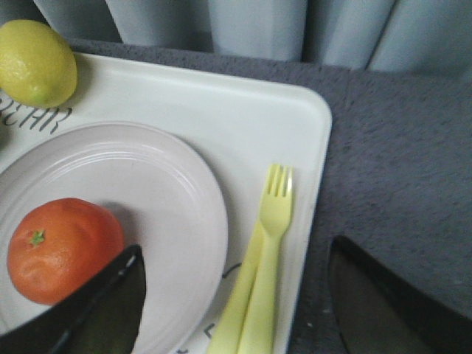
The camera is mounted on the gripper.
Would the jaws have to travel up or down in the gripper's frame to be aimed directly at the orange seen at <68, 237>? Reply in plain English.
To aim directly at the orange seen at <68, 237>, the end effector must shift, in its own frame, down.

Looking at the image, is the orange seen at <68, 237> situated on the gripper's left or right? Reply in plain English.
To center on the orange seen at <68, 237>, the arm must translate left.

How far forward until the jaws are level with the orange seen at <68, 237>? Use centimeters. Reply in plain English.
The forward distance from the fingertips along the gripper's pointing direction to the orange seen at <68, 237> is 8.9 cm.

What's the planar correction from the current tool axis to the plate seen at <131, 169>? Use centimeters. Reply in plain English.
The in-plane displacement from the gripper axis to the plate seen at <131, 169> amounts to 8.5 cm to the left and 3.3 cm down.

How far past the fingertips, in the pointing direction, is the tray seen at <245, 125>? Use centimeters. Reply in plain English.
For the fingertips to be even with the tray seen at <245, 125>, the arm must advance 20.0 cm.

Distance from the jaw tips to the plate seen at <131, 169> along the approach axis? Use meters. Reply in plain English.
Along the gripper's pointing direction, the plate seen at <131, 169> lies ahead of the fingertips by 0.180 m.

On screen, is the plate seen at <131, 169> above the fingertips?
Yes.

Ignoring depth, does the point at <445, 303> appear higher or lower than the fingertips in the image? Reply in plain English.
The point at <445, 303> is lower in the image.

